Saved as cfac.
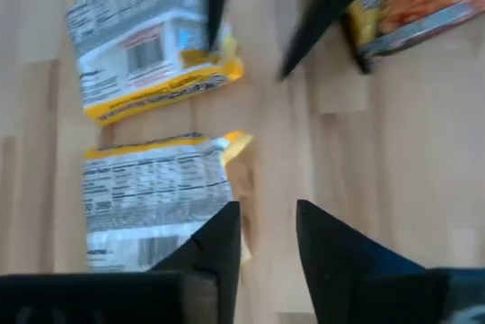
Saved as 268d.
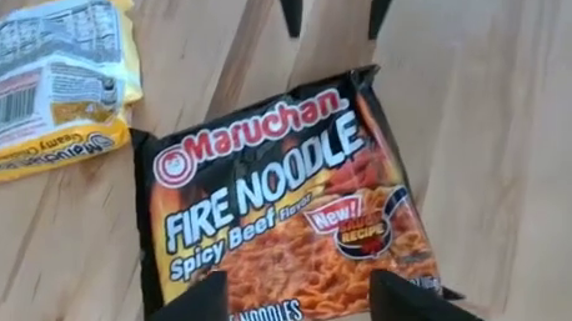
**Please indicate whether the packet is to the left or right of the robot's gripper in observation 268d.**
left

